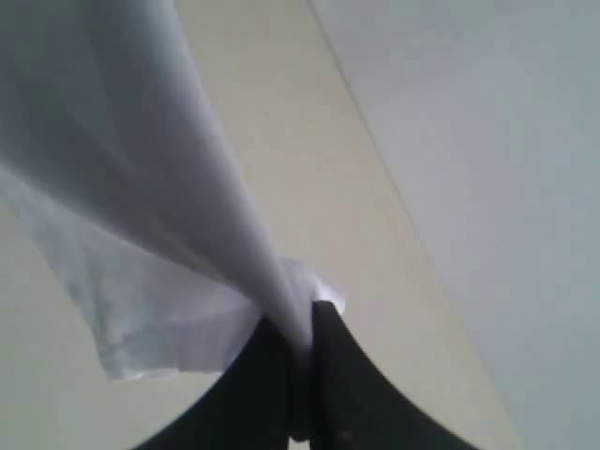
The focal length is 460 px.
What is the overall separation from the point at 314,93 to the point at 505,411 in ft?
1.653

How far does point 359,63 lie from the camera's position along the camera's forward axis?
0.606 m

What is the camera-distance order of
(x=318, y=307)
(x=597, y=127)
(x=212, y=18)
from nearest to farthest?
1. (x=318, y=307)
2. (x=597, y=127)
3. (x=212, y=18)

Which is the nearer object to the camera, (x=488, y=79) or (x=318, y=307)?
(x=318, y=307)

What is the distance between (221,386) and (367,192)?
1.825ft

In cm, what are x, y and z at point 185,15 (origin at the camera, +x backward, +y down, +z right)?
(-54.8, -22.3, -13.4)

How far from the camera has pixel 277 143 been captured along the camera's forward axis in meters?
0.570

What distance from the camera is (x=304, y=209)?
22.24 inches

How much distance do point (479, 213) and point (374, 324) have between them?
0.184m

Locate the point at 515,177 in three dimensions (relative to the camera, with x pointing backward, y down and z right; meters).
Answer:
(-0.487, -0.028, 0.226)

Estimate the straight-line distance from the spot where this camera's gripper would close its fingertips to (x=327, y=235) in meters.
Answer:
0.452

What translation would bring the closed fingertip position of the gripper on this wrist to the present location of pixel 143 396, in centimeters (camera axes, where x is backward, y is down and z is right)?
(-30.1, 14.1, -13.9)

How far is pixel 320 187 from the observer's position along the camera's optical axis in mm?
586

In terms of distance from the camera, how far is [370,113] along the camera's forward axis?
0.623 metres

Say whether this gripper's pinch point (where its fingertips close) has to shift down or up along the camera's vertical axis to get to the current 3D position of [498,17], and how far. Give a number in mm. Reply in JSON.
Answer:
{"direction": "up", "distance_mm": 208}

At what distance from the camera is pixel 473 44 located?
46.6 cm

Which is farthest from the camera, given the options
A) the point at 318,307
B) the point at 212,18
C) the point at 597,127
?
the point at 212,18

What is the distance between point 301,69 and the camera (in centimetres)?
61.9

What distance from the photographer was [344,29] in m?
0.604

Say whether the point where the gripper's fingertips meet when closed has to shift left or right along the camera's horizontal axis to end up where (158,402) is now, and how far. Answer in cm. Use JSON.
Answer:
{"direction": "left", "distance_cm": 12.7}

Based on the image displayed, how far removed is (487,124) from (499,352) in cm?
30.2

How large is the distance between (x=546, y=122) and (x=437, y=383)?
349mm

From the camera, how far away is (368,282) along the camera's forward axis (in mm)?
583

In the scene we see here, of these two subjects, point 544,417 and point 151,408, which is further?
point 544,417

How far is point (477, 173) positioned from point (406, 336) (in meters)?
0.223

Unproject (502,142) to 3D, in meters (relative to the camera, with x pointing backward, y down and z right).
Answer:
(-0.482, -0.064, 0.212)

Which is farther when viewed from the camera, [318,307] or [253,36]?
[253,36]
